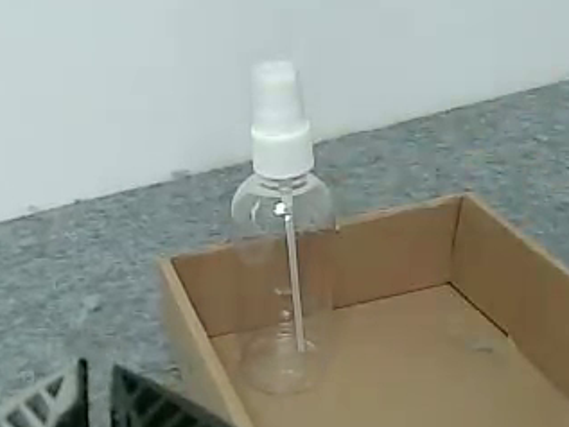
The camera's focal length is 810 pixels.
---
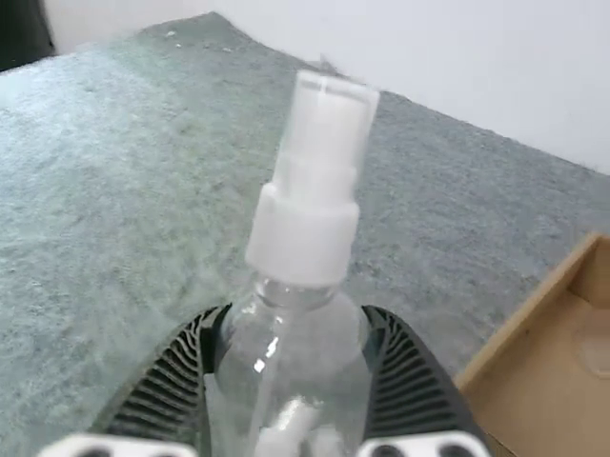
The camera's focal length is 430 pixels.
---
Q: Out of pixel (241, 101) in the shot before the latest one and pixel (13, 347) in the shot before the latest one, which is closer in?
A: pixel (13, 347) in the shot before the latest one
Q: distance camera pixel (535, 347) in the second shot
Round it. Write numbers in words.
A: twenty-five centimetres
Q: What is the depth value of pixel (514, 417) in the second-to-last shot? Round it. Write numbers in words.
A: thirty-five centimetres
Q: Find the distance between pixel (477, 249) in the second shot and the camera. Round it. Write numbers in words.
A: thirty-one centimetres
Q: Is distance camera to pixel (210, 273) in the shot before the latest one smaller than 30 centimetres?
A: no
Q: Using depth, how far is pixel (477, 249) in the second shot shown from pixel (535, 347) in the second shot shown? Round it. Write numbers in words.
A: eight centimetres
